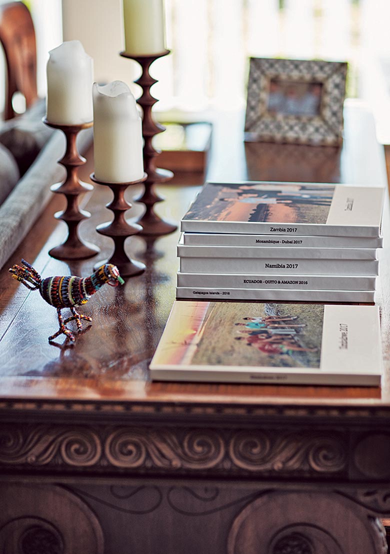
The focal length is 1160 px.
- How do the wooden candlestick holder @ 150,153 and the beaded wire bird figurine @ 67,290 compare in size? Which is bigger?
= wooden candlestick holder
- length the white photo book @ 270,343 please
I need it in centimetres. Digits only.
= 27
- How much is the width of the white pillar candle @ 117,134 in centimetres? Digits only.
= 7
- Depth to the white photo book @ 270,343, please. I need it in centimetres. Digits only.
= 145
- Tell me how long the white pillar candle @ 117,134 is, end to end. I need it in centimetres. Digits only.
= 14
